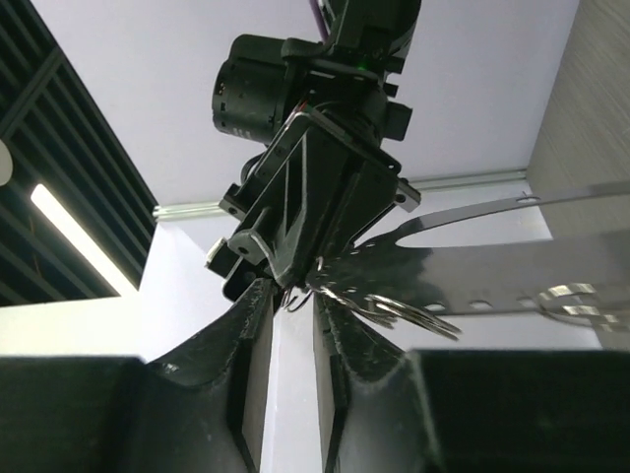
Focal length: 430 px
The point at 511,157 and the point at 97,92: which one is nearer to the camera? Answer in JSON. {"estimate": "point at 97,92"}
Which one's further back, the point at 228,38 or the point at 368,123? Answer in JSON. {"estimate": "point at 228,38"}
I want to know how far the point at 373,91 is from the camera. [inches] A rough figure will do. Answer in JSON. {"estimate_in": 11}
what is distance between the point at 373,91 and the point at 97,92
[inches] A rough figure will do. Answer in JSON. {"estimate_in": 30}
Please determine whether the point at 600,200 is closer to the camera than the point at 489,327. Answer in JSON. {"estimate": true}
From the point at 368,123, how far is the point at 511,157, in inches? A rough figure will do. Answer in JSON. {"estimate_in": 33}
